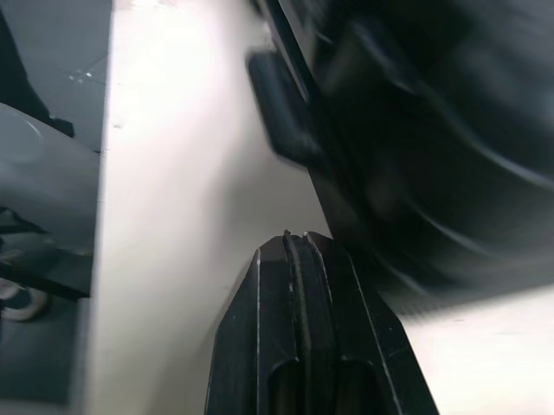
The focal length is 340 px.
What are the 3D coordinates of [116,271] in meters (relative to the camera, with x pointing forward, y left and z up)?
(0.096, 0.045, -0.018)

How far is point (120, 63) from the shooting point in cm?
14.6

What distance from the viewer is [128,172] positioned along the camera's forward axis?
0.378ft

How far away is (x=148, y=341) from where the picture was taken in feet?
0.281

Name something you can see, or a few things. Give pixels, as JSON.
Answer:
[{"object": "latch", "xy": [279, 117]}]

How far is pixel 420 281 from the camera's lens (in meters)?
0.072

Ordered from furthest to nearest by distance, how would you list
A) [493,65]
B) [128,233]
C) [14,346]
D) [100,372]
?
1. [14,346]
2. [128,233]
3. [100,372]
4. [493,65]

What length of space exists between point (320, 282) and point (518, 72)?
0.052 metres

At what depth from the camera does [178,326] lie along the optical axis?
0.088m

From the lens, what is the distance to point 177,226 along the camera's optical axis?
10.5cm

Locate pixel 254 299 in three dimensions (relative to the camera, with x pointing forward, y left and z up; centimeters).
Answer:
(6.4, 0.4, -1.7)

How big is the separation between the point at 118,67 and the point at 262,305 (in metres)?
0.132

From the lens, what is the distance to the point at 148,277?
3.75 inches

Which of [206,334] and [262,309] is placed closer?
[262,309]

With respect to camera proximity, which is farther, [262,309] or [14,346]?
[14,346]

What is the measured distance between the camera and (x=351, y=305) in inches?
2.48

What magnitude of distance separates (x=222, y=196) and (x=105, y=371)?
5.7 cm

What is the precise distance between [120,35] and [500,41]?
0.516 feet
